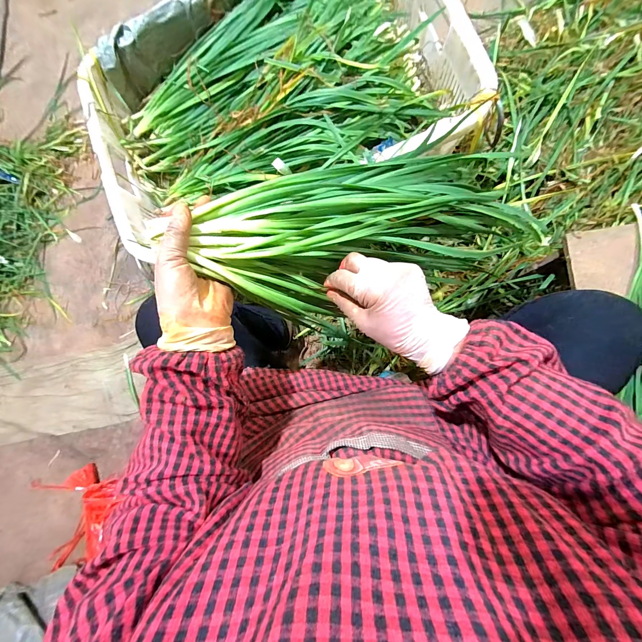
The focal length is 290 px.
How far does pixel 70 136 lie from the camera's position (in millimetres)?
1075

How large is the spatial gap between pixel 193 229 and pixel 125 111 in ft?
1.97

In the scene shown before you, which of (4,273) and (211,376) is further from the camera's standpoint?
(4,273)

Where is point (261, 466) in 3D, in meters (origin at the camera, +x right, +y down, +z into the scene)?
(-0.072, 0.175, 0.351)

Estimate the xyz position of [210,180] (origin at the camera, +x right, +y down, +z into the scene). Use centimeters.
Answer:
(-20.9, -26.6, 55.1)

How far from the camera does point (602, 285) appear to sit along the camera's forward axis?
46.0cm

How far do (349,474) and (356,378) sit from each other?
19.4 centimetres

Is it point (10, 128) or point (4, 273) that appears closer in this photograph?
point (4, 273)

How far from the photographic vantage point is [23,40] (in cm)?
116.2

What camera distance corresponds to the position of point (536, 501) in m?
0.20

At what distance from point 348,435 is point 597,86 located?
3.124ft

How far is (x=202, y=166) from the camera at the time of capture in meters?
0.59

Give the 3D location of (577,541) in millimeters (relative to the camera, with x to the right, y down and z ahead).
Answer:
(152, 131, 173)

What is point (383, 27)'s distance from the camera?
46.9 centimetres

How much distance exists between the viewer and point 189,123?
594 millimetres

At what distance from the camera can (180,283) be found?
0.885 feet

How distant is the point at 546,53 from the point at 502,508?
1.04m

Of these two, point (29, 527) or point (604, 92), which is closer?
point (604, 92)

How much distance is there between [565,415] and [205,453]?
0.31 meters

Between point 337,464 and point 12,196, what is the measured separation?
56.30 inches

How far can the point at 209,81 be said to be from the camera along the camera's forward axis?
567 mm

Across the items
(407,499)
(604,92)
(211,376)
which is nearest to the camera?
(407,499)

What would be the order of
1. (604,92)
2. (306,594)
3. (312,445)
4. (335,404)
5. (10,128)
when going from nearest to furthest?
1. (306,594)
2. (312,445)
3. (335,404)
4. (604,92)
5. (10,128)
